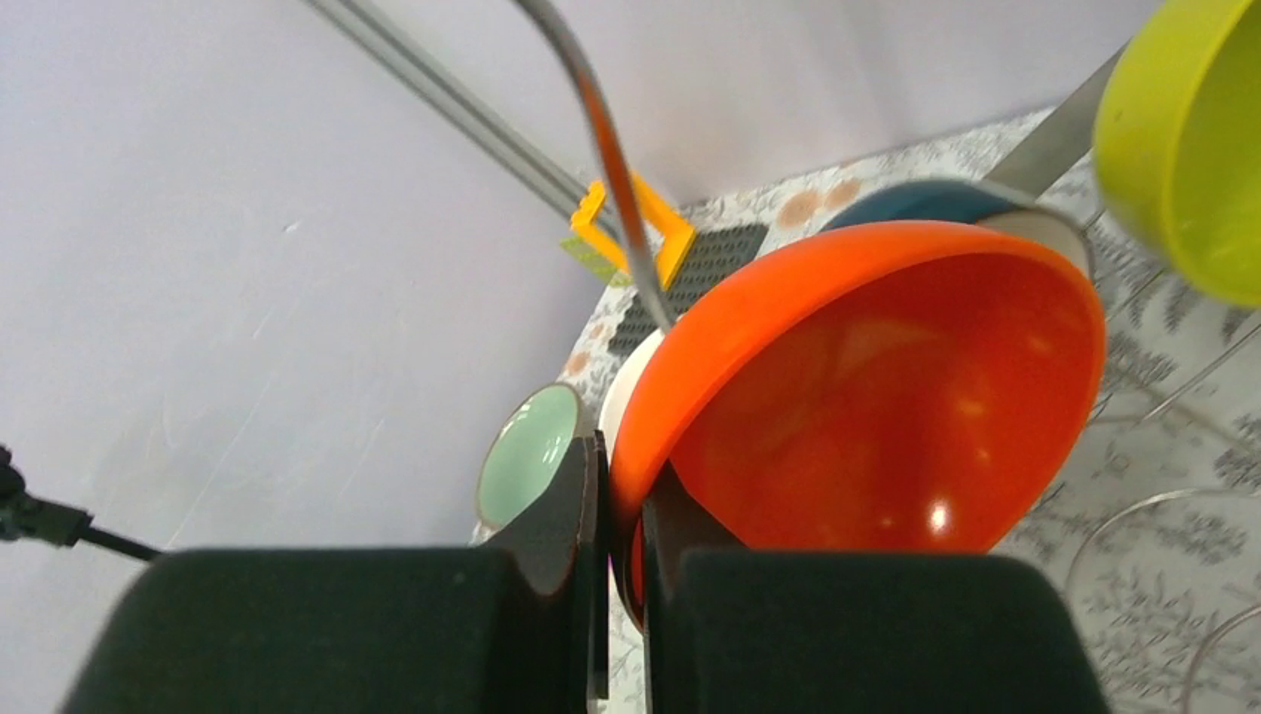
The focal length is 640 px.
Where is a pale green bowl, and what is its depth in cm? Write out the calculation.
Position in the image: (549, 420)
Edge pixels: (479, 514), (576, 391)
Apparent span = √((576 - 479)² + (514 - 391)²) = 157 px
Real span ≈ 11.7 cm
Depth = focal length × real span / apparent span = 640 × 11.7 / 157 = 47.7 cm
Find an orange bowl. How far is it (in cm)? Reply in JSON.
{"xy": [864, 397], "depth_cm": 16.7}
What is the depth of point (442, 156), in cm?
63.5
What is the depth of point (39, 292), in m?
0.47
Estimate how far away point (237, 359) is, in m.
0.54
